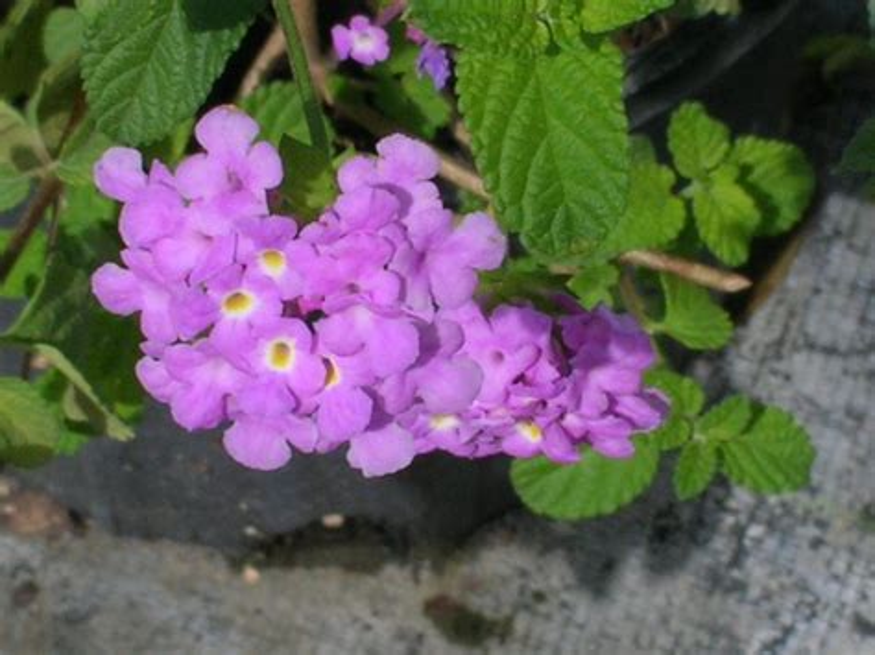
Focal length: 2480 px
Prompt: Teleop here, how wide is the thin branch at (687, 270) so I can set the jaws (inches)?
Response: 0.1 in

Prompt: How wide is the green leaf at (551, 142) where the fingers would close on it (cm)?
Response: 2.0 cm

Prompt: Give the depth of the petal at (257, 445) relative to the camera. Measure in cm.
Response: 24.5 cm

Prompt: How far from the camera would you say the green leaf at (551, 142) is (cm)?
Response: 24.9 cm

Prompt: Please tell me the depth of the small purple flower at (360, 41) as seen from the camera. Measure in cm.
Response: 30.2 cm

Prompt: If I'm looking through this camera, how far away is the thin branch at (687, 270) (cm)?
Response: 30.6 cm

